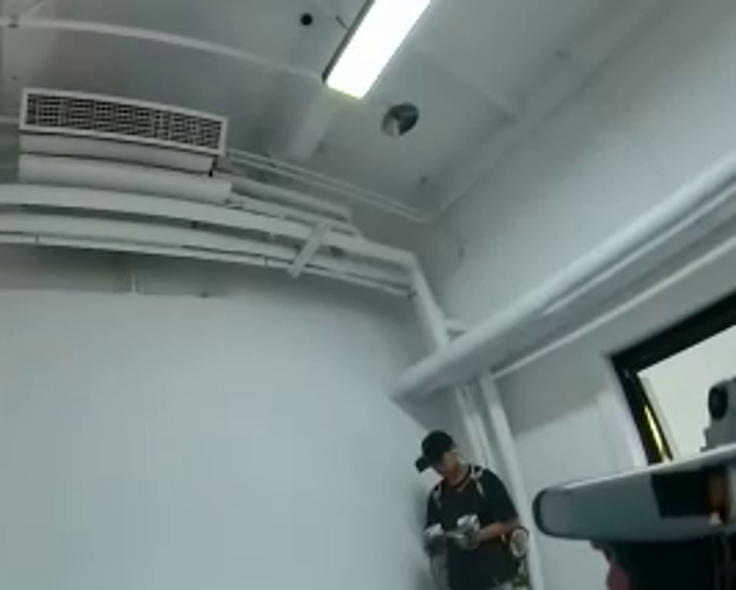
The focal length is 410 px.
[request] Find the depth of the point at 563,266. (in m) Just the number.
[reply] 2.22
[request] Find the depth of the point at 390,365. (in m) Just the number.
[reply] 2.65
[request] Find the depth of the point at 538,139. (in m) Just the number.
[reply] 2.46
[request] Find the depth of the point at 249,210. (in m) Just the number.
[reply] 1.93
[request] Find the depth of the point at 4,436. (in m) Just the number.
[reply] 1.09
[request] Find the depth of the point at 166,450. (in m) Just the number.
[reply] 1.49
